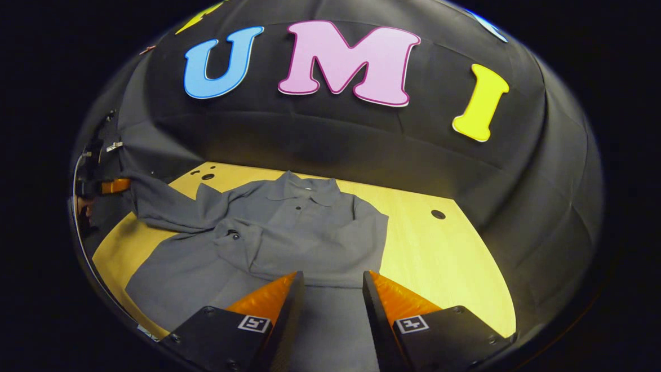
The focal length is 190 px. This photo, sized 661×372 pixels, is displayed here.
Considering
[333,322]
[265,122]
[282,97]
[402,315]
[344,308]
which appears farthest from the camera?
[265,122]

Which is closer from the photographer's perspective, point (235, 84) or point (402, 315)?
point (402, 315)

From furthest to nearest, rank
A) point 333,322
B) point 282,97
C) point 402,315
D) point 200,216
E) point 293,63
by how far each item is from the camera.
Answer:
1. point 282,97
2. point 293,63
3. point 200,216
4. point 333,322
5. point 402,315

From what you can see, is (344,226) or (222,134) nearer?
(344,226)

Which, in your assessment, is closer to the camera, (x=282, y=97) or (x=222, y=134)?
(x=282, y=97)

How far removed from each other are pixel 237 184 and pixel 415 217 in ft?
1.913

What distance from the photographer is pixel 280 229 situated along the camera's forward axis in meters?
0.370

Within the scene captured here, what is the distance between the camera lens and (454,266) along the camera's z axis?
12.20 inches

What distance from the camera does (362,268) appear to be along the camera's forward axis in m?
0.282

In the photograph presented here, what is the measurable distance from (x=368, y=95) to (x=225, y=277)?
565 millimetres

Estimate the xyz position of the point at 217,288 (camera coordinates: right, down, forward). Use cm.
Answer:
(-19.3, 19.1, 21.2)

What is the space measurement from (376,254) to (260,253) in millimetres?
220

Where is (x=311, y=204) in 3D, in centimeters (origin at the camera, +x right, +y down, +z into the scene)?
(-5.1, 5.9, 49.6)

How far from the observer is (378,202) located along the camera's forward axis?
0.548 metres

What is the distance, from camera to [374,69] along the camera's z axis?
1.204 feet

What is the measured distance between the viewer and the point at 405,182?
616mm

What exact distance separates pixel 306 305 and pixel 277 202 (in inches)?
12.92

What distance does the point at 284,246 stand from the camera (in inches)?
12.80

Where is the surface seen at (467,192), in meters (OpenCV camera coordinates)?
(0.561, 0.018, 0.584)

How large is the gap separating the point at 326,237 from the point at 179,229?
33.8 centimetres

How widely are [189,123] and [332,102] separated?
1.832 ft

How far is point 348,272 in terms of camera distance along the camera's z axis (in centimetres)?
27.2

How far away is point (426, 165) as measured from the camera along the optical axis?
550mm
